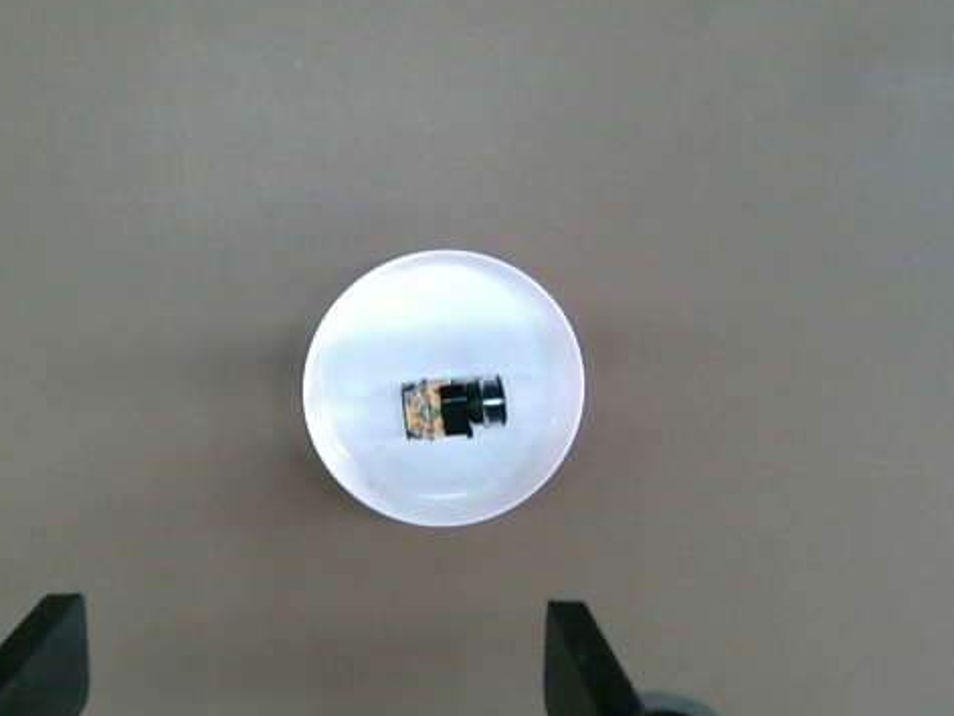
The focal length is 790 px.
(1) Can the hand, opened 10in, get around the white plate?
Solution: yes
